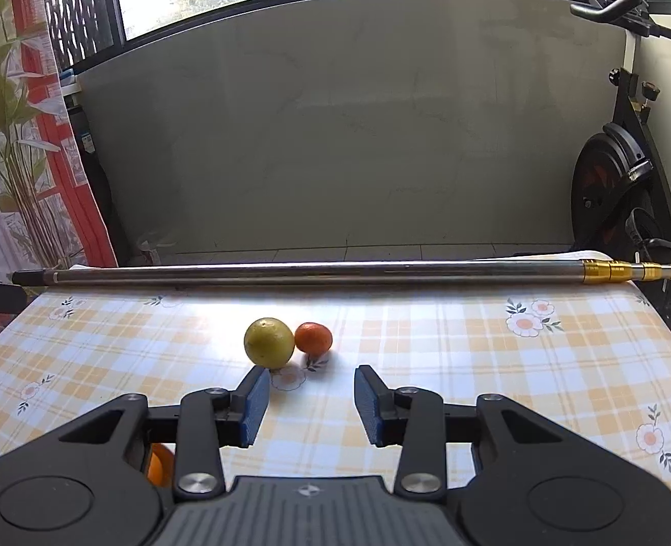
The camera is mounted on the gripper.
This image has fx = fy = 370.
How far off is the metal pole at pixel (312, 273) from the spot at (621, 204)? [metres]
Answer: about 0.928 m
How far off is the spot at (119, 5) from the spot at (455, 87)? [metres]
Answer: about 1.522 m
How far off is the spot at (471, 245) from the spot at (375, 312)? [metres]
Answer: about 1.160 m
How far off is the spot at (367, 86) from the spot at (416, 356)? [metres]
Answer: about 1.134 m
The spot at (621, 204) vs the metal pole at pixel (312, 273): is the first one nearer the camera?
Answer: no
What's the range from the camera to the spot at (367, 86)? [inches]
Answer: about 47.8 in
